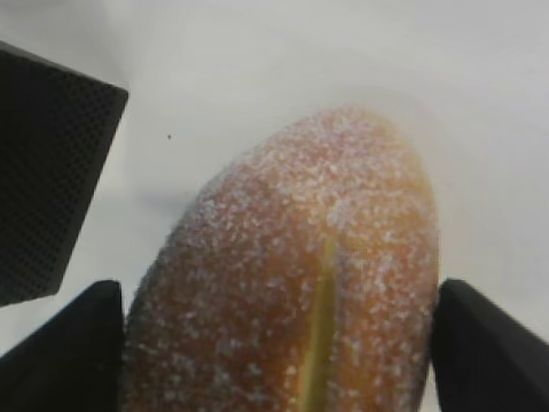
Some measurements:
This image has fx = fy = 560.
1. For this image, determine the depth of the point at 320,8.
It's roughly 159 millimeters from the lens.
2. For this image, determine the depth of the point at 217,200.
It's roughly 112 millimeters from the lens.
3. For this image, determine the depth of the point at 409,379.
It's roughly 105 millimeters from the lens.
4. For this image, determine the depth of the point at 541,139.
It's roughly 142 millimeters from the lens.
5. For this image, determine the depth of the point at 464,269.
It's roughly 148 millimeters from the lens.
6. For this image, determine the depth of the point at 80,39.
It's roughly 184 millimeters from the lens.
